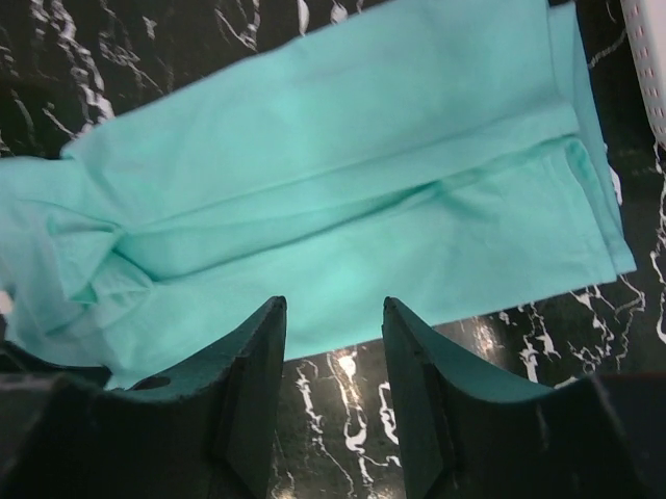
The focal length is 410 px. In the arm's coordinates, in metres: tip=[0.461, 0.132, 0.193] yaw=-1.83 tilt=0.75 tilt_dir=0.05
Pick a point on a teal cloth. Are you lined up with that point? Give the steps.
Teal cloth: pixel (410, 155)
Spot straight below the gripper: (395, 244)
Offset right in the image ≈ 0.011 m
Offset up in the image ≈ 0.064 m
Image right, in the arm's axes = (cos(yaw), sin(yaw)) = (cos(-1.83), sin(-1.83)) = (-0.256, -0.967)
Image up, in the arm's axes = (-sin(yaw), cos(yaw)) = (0.967, -0.256)
Move = offset right * image right + offset up * image up = 0.011 * (-0.256, -0.967) + 0.064 * (0.967, -0.256) = (0.059, -0.027) m
Target = tip + move = (0.461, 0.132) + (0.059, -0.027) = (0.520, 0.105) m
Distance to move = sqrt(0.059^2 + (-0.027)^2) = 0.065 m
Lined up (within 0.02 m)? 0.065 >= 0.02, so no
